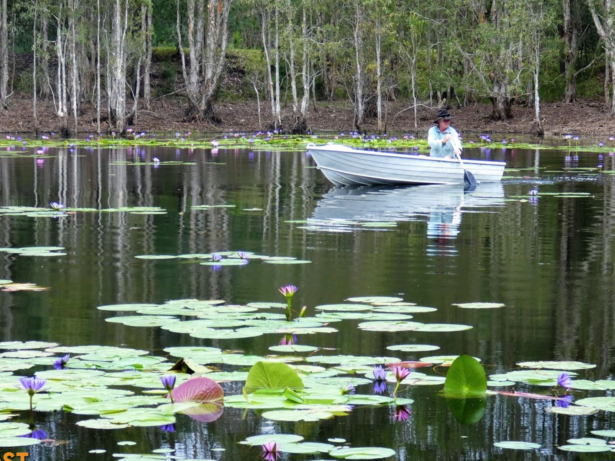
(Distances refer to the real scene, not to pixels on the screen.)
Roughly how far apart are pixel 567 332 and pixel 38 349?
335 centimetres

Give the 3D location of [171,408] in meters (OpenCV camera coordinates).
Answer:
(-0.58, 0.76, 9.06)

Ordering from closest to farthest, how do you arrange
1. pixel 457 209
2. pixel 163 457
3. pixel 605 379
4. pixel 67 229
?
pixel 163 457, pixel 605 379, pixel 67 229, pixel 457 209

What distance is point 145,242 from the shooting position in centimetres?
2155

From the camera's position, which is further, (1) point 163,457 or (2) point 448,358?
(2) point 448,358

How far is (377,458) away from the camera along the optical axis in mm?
7870

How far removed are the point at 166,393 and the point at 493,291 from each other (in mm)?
6578

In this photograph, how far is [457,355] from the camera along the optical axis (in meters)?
11.5

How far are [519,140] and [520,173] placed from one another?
3382 centimetres

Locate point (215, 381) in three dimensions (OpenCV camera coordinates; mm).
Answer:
(-417, 681, 9582)

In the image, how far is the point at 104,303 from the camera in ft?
47.5

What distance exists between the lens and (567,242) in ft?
72.3

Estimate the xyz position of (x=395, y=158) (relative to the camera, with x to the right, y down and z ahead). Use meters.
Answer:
(1.50, -1.22, 36.14)

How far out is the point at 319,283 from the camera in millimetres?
16249

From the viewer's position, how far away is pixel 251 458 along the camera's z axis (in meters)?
7.93

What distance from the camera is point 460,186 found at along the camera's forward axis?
1466 inches

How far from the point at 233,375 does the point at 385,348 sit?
166cm

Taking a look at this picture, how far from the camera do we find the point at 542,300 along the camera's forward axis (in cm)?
1517

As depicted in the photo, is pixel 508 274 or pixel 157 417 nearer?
pixel 157 417

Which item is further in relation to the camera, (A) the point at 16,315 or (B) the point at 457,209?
(B) the point at 457,209

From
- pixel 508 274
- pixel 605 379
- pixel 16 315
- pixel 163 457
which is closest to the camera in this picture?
pixel 163 457

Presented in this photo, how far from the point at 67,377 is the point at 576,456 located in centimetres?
289

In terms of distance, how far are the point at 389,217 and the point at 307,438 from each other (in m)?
18.4
